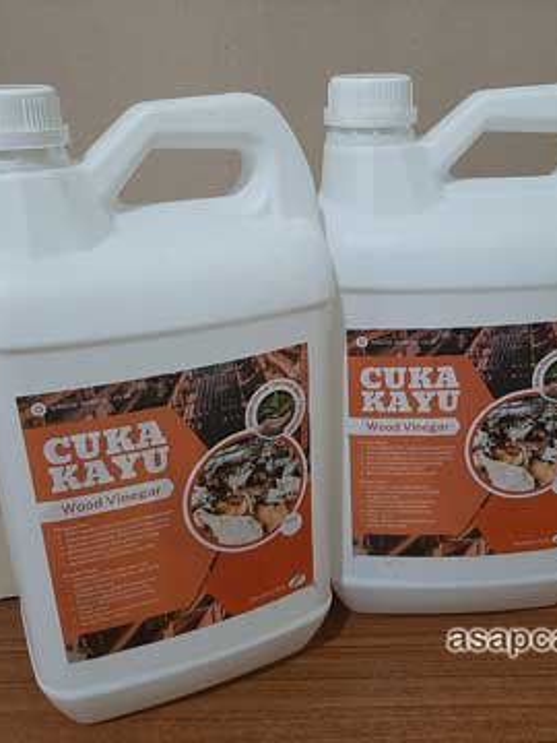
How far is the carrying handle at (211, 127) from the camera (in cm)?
39.0
